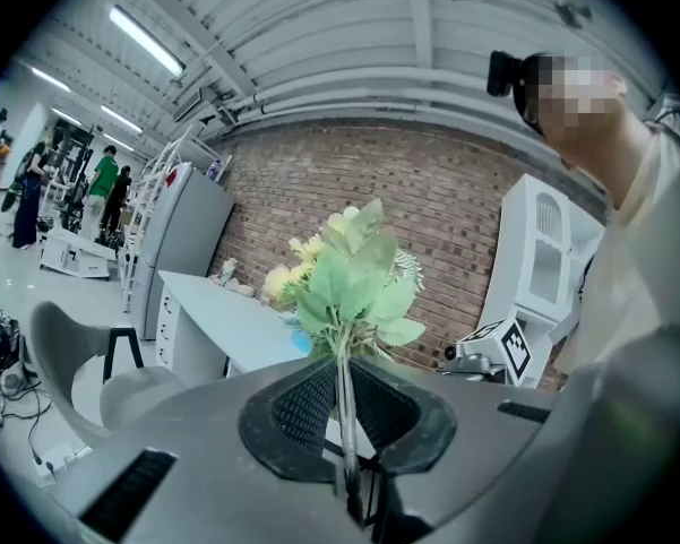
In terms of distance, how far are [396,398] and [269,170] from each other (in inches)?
70.94

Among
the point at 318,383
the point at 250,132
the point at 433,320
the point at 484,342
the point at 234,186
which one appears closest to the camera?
the point at 318,383

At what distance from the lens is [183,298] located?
0.66 m

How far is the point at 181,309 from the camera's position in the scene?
703 millimetres

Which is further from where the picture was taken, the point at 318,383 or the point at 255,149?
the point at 255,149

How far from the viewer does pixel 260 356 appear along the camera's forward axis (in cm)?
54.6

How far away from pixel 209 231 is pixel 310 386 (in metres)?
1.66

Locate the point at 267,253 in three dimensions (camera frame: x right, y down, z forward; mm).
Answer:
(-552, -139, 1230)

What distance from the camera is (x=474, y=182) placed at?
0.87m

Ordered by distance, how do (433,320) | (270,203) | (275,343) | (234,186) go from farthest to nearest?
1. (234,186)
2. (270,203)
3. (433,320)
4. (275,343)

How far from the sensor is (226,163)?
1.53 m

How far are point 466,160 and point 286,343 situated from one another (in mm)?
1603

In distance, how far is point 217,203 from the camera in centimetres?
121.5

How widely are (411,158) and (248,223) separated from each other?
1393 millimetres

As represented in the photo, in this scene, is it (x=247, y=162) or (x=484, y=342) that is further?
(x=247, y=162)

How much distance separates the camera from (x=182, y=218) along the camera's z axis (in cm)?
98.3

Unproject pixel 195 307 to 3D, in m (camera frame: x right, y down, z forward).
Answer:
(-0.682, 0.165, 0.647)

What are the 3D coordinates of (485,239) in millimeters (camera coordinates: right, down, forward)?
(860, -195, 816)

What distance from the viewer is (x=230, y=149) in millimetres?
1711

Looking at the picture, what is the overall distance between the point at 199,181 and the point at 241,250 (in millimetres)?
658

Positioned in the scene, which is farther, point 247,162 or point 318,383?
point 247,162

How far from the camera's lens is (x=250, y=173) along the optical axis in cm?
146.5

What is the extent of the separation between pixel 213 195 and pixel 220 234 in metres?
0.36
